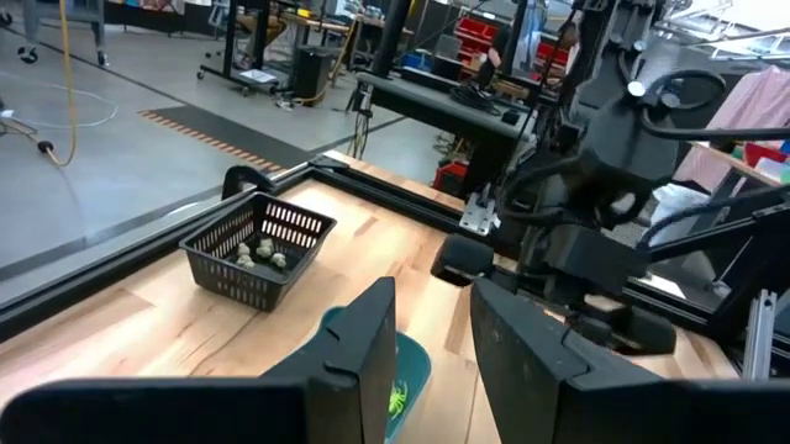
Query: At what distance from the camera does the black basket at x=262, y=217 appear in centimetres?
Result: Approx. 51.1cm.
Query: At what distance from the camera does the teal bin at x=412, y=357 appear in centimetres?
Result: Approx. 33.8cm.
Query: lateral offset of the black basket from the end effector's fingertips. Measure in centimetres.
Result: Left: 18.6cm.
